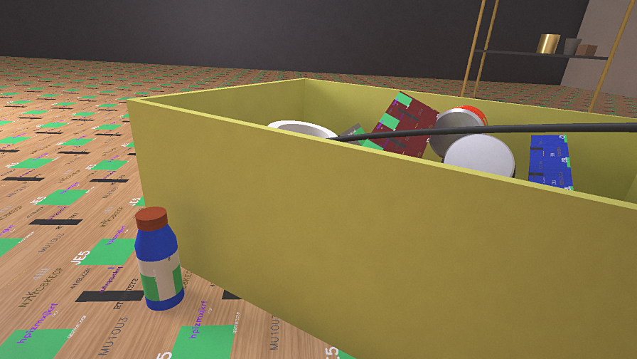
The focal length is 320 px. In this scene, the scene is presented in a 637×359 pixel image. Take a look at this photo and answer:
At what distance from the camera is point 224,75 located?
8.393 ft

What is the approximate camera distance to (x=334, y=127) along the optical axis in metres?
0.692

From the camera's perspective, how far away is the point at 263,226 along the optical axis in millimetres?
331

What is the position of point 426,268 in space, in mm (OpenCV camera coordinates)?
(86, 70, 253)

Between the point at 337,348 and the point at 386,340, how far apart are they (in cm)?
6.4

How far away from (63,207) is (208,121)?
43.4cm

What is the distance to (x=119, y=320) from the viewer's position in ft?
1.155

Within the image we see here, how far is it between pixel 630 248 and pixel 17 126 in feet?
4.587

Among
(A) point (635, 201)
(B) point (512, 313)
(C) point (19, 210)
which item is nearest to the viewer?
(B) point (512, 313)

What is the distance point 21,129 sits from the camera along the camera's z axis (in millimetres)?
969

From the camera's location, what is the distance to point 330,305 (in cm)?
31.9

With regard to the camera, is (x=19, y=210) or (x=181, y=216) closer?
(x=181, y=216)

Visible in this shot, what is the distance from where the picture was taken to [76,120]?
110.0cm

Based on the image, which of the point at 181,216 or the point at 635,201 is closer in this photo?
the point at 181,216

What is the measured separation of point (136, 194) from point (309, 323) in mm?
465

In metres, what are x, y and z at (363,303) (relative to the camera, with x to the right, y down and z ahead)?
(0.042, 0.115, 0.297)

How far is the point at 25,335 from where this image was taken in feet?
1.081

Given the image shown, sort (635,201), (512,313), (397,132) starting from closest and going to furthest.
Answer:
(512,313)
(397,132)
(635,201)

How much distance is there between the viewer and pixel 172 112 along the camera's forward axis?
13.51 inches

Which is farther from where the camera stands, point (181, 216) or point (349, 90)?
point (349, 90)

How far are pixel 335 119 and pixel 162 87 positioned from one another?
5.126ft

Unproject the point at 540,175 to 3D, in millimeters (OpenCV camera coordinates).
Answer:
(248, -4, 355)

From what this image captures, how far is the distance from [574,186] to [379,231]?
0.441m
